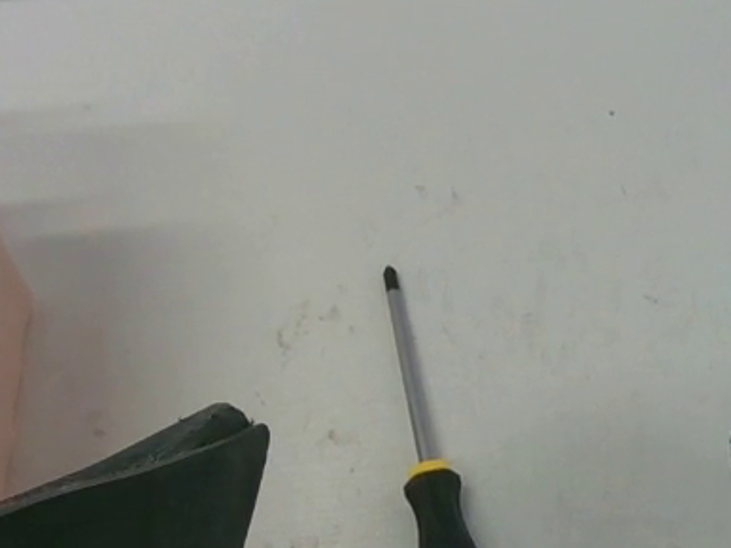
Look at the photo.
### Where in the image do you see a screwdriver, and how far from the camera (in centimeters)? Write null for anything that's not in the picture.
[431, 505], 28.5 cm

### Give me the range from the camera to pixel [565, 348]. In centimeters, please.
33.1 cm

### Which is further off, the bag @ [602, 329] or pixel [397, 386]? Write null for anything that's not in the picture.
null

